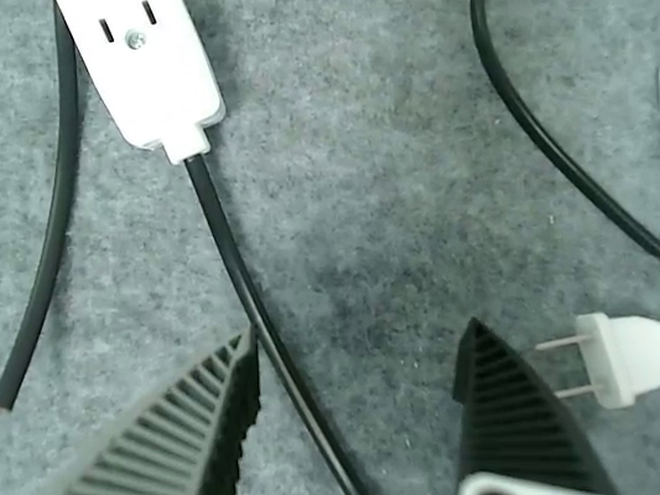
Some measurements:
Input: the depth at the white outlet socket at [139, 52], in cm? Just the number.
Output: 14.5
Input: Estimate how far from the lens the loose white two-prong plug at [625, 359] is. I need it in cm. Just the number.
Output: 14.2
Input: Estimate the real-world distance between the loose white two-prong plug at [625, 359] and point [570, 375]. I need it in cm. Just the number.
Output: 1.6
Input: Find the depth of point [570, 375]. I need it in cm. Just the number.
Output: 15.4
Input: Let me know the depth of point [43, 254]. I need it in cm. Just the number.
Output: 15.7
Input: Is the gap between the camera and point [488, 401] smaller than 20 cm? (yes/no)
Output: Yes
